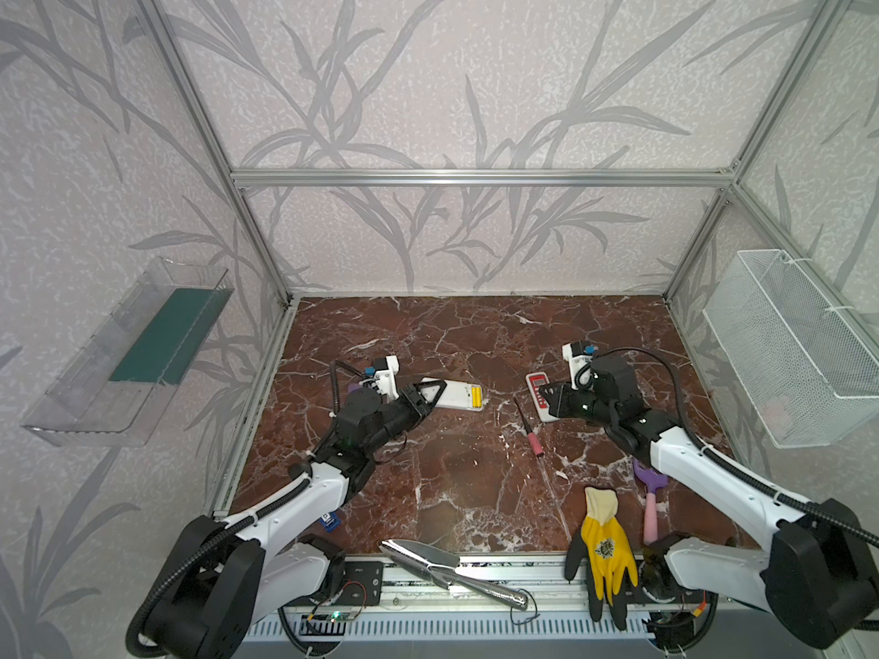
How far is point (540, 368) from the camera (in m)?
1.080
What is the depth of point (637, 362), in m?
1.094
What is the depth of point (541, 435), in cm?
95.8
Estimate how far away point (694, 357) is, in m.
1.161
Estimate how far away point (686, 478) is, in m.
0.551
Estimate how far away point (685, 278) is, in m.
1.202
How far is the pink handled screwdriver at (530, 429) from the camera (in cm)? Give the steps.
Opposite edges: (519, 403), (540, 455)
Physical size: about 13.6 cm
Size in the image = sqrt((540 - 519)^2 + (455 - 403)^2) = 56 px
Focal length: about 400 px
Distance from the camera = focal length * physical size / size in the image = 400 * 13.6 / 56 = 97.1 cm
